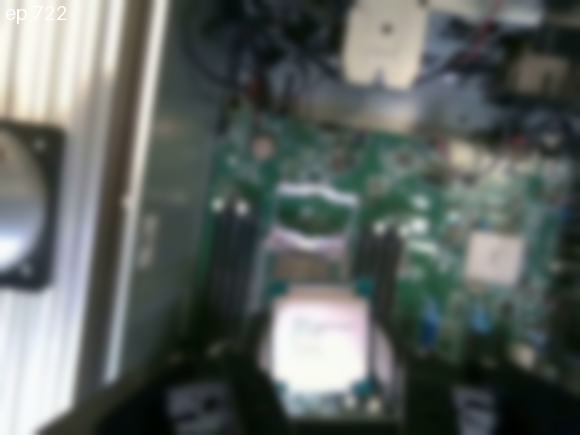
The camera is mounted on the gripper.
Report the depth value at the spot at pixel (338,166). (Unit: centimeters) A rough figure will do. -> 29 cm.
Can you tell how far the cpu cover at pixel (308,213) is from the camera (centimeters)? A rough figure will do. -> It's 31 cm away.
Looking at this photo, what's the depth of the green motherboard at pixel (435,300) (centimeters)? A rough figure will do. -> Roughly 31 cm.
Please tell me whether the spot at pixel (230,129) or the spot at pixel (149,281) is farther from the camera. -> I'd go with the spot at pixel (230,129).
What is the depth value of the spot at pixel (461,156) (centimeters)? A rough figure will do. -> 30 cm or so.
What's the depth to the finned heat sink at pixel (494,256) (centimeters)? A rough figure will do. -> Close to 29 cm.
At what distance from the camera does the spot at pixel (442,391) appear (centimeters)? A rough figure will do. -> Roughly 8 cm.
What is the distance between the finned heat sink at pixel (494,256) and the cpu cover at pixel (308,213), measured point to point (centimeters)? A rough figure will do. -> About 16 cm, straight-line.
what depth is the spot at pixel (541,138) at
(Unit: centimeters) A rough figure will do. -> About 31 cm.
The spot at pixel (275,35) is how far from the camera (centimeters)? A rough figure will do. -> It's 26 cm away.
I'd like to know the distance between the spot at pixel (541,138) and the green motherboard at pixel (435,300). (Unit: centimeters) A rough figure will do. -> Looks like 17 cm.
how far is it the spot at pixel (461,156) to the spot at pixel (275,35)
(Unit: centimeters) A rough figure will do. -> Roughly 18 cm in a straight line.
